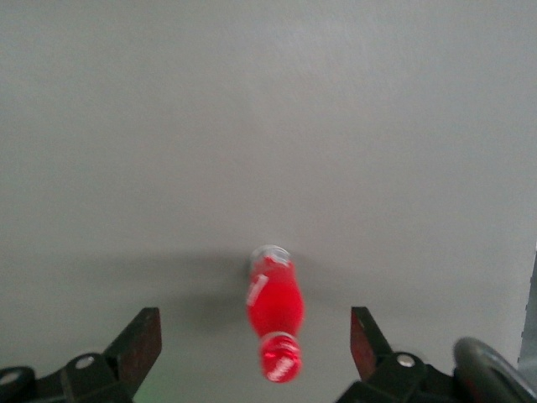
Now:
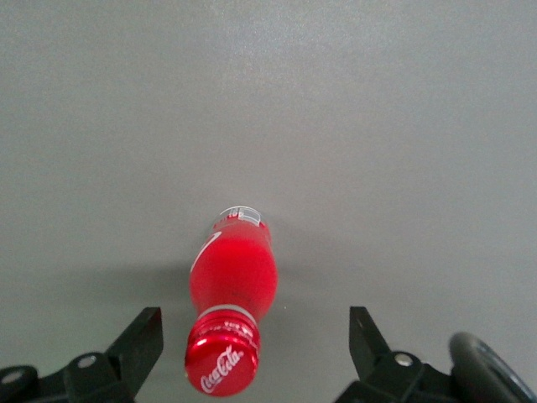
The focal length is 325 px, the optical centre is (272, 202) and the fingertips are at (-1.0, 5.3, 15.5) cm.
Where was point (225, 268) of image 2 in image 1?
[271, 306]
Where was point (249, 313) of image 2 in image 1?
[292, 335]
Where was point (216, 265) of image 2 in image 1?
[266, 304]
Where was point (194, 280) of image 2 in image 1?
[254, 313]
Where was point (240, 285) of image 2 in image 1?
[282, 317]
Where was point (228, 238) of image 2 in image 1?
[273, 283]
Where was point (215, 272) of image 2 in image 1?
[265, 308]
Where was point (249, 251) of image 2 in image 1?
[286, 293]
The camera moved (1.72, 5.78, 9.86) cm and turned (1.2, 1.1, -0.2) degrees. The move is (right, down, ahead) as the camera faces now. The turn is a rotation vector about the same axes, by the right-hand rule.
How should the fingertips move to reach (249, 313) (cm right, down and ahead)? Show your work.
In image 1: (292, 335)
Lens distortion: small
With the camera's turn undone = (292, 335) rotated by (-1.2, -1.1, 0.2) degrees = (285, 343)
Parallax in x = 285 − 249 = 36 px
Pixels from centre = 285 − 272 = 13 px
Depth = (focal length × move right − pixels from centre × move ahead) / parallax = (325 × 1.72 − 13 × 9.86) / 36 = (559 − 128.18) / 36 = 430.82 / 36 = 12.0 cm
Right of the camera = (x − centre x) × depth / focal length = (249 − 272) × 12.0 / 325 = -0.8 cm
Down from the camera = (y − centre y) × depth / focal length = (313 − 202) × 12.0 / 325 = 4.1 cm
Offset = (right, down, depth) − fingertips = (-0.8, 4.1, 12.0) − (-1.0, 5.3, 15.5) = (0.2, -1.2, -3.5) cm
Between the fingers? maybe
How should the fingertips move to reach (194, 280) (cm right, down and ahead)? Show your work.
In image 1: (254, 313)
Lens distortion: small
With the camera's turn undone = (254, 313) rotated by (-1.2, -1.1, 0.2) degrees = (247, 321)
Parallax in x = 247 − 194 = 53 px
Pixels from centre = 247 − 272 = -25 px
Depth = (focal length × move right − pixels from centre × move ahead) / parallax = (325 × 1.72 − (-25) × 9.86) / 53 = (559 − (-246.5)) / 53 = 805.5 / 53 = 15.2 cm
Right of the camera = (x − centre x) × depth / focal length = (194 − 272) × 15.2 / 325 = -3.6 cm
Down from the camera = (y − centre y) × depth / focal length = (280 − 202) × 15.2 / 325 = 3.6 cm
Offset = (right, down, depth) − fingertips = (-3.6, 3.6, 15.2) − (-1.0, 5.3, 15.5) = (-2.6, -1.7, -0.3) cm
Between the fingers? maybe
